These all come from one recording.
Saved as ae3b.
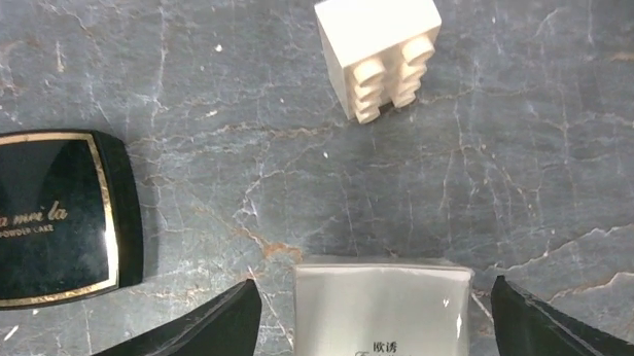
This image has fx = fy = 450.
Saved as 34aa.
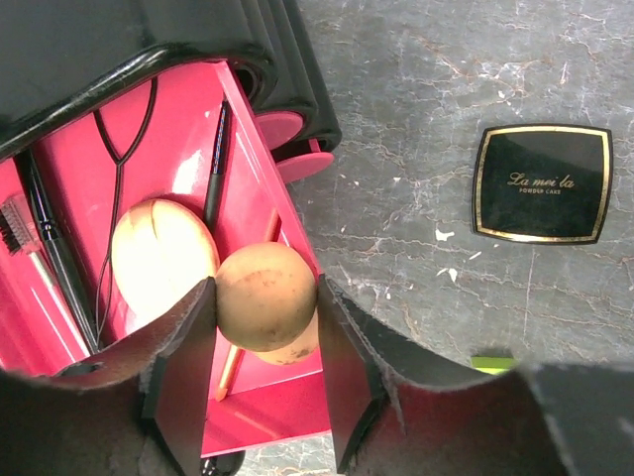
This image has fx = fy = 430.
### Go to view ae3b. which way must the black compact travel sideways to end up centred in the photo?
right

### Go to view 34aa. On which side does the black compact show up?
right

